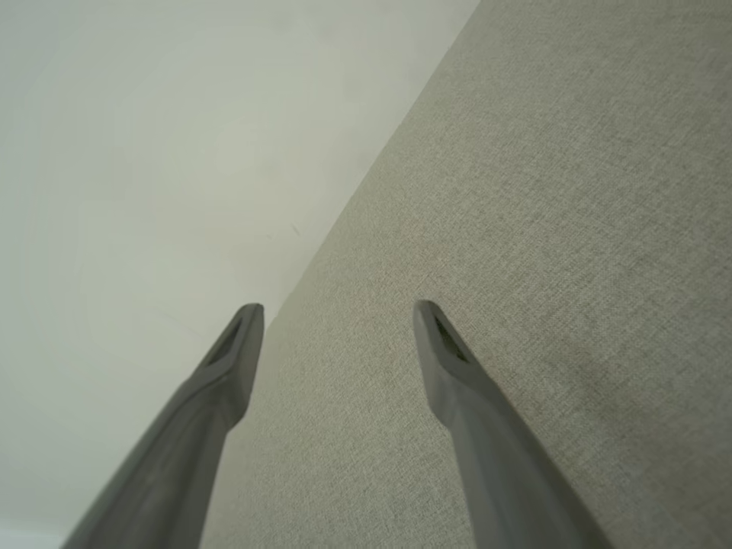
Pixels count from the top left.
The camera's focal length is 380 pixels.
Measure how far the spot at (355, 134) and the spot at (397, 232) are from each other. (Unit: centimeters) From the spot at (355, 134) to the spot at (397, 232) it is 36.8 cm.
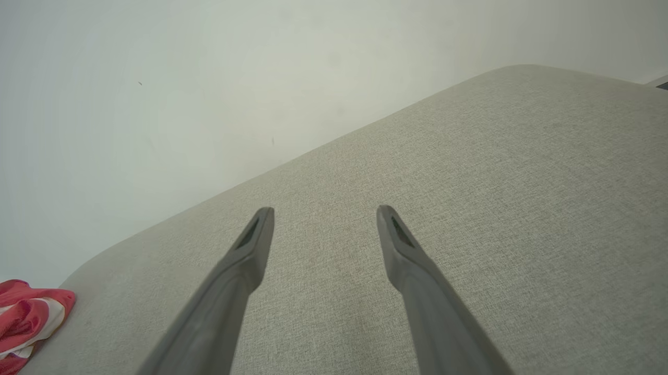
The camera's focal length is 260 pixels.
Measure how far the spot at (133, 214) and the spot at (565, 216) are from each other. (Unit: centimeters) From the spot at (133, 214) to the spot at (565, 216) it is 92.8 cm.
